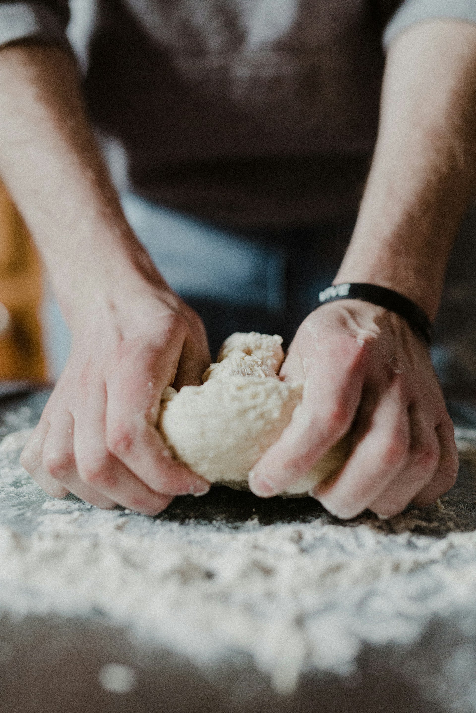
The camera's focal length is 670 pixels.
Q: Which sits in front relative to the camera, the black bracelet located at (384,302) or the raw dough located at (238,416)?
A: raw dough
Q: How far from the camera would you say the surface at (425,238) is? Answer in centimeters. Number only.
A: 47.9
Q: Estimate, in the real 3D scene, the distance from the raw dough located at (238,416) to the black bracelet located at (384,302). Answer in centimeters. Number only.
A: 13.3
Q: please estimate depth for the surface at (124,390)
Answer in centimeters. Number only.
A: 35.7
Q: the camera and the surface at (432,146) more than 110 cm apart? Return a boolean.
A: false
